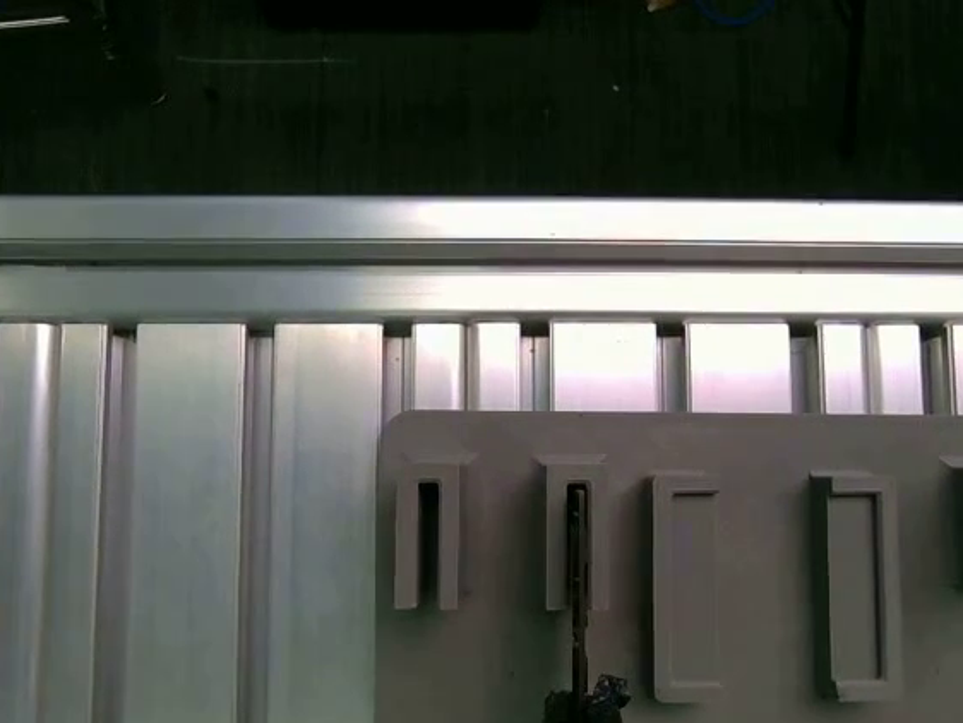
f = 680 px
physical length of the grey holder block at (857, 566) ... 6 centimetres
